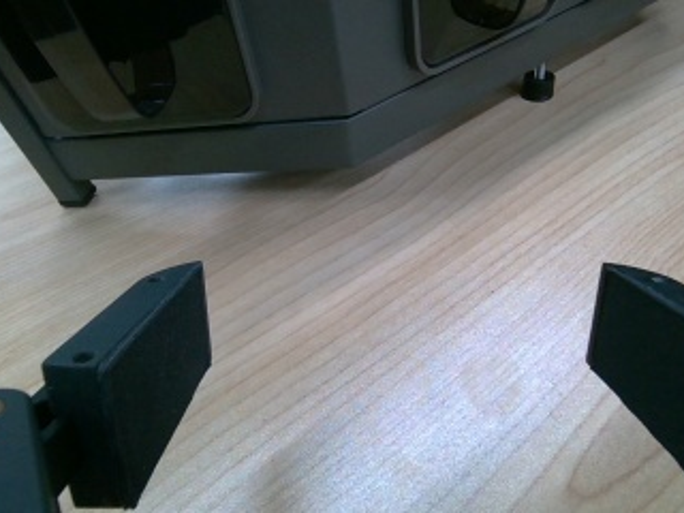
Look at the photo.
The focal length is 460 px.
Give an estimate of the distance between the surface at [556, 69] and the surface at [610, 362]. In inches, please. Roughly is fine. Digits only.
8
closest to cam between the surface at [477, 430] and the surface at [516, 140]?
surface at [477, 430]
Estimate how far the surface at [3, 35] lies from the surface at [234, 120] in the physical scene. In inches, please. Roughly is fine. Digits only.
3
What's the distance from my viewpoint to the surface at [610, 362]? In inches, please. Roughly is fine. Digits only.
3
depth from camera for the surface at [234, 120]
In inches, please. Roughly is fine. Digits only.
6
distance camera the surface at [330, 152]
In inches, please. Roughly is fine. Digits only.
6
